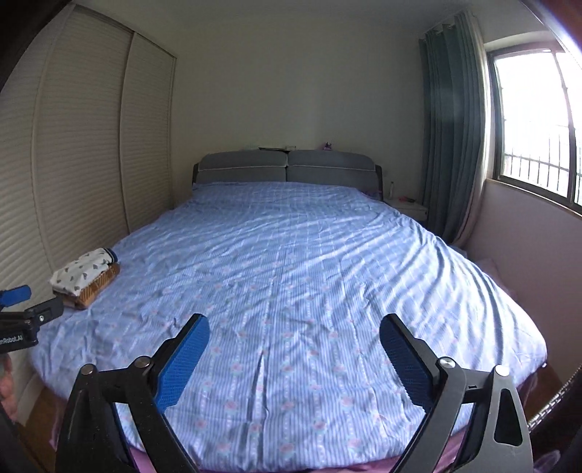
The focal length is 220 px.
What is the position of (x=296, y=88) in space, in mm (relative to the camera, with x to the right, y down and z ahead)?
(24, -1731, 1938)

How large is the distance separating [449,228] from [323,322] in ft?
6.05

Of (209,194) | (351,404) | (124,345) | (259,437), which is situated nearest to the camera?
(259,437)

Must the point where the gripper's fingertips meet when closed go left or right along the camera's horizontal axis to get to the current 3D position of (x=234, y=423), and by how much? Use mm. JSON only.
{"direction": "left", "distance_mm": 103}

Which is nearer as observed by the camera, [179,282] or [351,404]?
[351,404]

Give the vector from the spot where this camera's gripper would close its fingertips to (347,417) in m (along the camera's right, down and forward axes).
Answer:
(0.088, 0.242, 0.161)

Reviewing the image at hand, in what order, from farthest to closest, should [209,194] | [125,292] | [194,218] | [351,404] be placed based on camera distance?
[209,194], [194,218], [125,292], [351,404]

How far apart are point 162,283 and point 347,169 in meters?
1.90

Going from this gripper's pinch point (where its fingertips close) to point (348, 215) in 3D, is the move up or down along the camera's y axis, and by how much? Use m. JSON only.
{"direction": "up", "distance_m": 0.250}

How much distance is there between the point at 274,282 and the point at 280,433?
42.9 centimetres

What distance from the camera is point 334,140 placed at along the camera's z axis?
2165 millimetres

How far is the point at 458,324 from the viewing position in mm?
461

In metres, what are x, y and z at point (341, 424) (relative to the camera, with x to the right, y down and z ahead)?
(0.076, 0.282, 0.279)

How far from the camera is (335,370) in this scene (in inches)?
15.61

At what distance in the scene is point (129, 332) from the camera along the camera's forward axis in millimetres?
420

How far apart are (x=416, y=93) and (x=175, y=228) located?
2809mm

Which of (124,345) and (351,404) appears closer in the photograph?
(351,404)

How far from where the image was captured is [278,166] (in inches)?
79.89

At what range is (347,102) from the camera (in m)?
1.99

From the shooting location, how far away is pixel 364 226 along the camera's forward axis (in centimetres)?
117.2

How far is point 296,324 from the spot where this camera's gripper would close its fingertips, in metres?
0.40

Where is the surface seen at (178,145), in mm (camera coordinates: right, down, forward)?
(-1328, -1209, 2126)

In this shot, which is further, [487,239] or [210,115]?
[210,115]

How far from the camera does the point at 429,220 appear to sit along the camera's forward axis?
209.8 cm

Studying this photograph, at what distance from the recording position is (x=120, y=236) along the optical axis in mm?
1490

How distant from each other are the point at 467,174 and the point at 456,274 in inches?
51.64

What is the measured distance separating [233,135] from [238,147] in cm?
15.2
